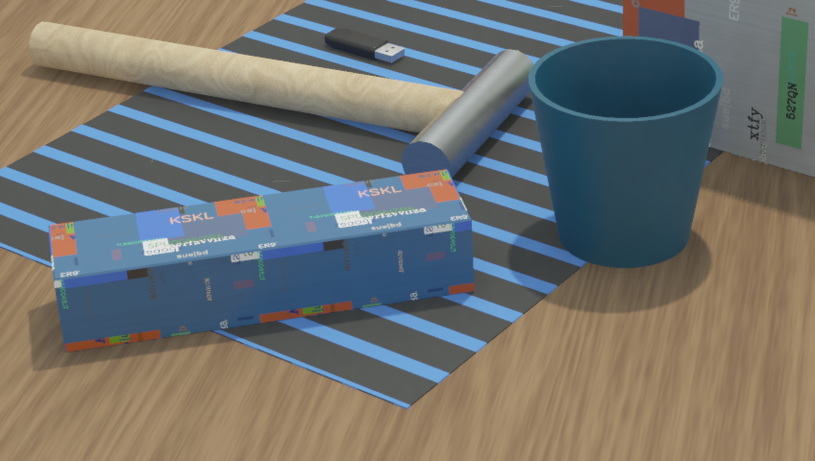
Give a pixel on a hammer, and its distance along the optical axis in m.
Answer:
[305, 87], 1.037 m

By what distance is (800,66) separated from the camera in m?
0.946

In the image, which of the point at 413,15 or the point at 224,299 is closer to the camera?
the point at 224,299

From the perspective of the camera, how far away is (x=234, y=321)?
2.874ft

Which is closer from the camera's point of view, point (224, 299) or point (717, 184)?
point (224, 299)

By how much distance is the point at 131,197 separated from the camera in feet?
3.233

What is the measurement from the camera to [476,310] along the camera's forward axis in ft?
2.891

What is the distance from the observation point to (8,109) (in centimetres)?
107.9

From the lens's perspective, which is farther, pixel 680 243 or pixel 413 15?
pixel 413 15

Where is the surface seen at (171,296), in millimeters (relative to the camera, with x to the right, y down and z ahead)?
(-102, 28, 863)

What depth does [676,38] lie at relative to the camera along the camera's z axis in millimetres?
984

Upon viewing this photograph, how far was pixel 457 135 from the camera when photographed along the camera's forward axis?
3.203 feet

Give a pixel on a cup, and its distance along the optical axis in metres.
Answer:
[625, 162], 0.868 metres

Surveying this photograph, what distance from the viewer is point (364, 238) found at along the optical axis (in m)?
0.869

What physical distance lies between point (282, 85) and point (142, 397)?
256mm

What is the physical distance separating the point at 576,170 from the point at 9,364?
0.261m

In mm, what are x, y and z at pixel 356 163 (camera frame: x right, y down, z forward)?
(-26, -34, 1004)

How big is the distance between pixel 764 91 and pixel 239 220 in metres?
0.267

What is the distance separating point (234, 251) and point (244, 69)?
213 mm
